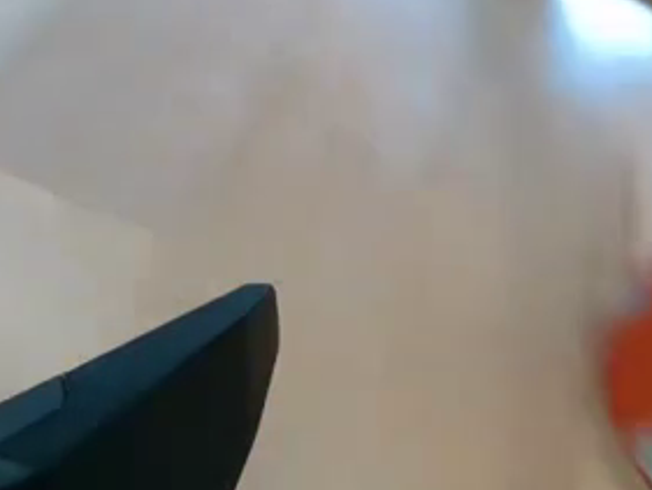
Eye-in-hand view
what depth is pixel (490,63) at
21.3 centimetres
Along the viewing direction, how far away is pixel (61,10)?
17.3 centimetres
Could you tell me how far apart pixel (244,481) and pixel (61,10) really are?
10.7 centimetres
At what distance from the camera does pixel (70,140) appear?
15.8 centimetres
